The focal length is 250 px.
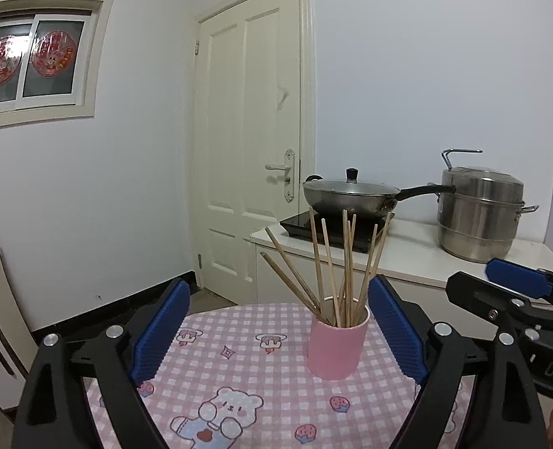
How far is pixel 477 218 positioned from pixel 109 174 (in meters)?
1.686

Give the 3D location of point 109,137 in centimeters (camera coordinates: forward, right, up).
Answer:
(117.7, -97.9, 49.5)

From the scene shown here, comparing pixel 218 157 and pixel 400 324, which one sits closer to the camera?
pixel 400 324

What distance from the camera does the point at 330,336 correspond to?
29.3 centimetres

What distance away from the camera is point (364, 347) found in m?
0.379

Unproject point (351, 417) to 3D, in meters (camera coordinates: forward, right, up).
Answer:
(0.246, 0.095, -0.252)

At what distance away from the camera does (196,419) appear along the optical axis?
0.784 feet

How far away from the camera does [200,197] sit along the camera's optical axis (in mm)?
1632

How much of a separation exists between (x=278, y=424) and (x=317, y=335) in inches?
5.31

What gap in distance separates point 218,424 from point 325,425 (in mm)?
133

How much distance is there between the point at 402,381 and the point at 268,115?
3.968 ft

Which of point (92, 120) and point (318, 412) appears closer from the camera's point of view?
point (318, 412)

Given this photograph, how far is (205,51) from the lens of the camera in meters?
1.333

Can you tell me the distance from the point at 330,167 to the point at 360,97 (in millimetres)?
336

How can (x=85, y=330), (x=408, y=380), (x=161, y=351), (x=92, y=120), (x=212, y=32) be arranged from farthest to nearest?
(x=212, y=32) → (x=85, y=330) → (x=92, y=120) → (x=408, y=380) → (x=161, y=351)

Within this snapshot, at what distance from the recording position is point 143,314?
84mm

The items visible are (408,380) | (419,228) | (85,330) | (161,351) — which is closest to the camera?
(161,351)

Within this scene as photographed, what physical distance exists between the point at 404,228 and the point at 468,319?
0.444 meters

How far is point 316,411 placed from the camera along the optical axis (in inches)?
10.32

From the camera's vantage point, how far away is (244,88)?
1226 millimetres

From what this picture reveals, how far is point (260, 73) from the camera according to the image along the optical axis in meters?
1.148

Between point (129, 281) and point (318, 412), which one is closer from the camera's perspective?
point (318, 412)

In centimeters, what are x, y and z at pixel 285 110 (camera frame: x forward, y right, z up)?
(111.9, 4.2, 54.1)
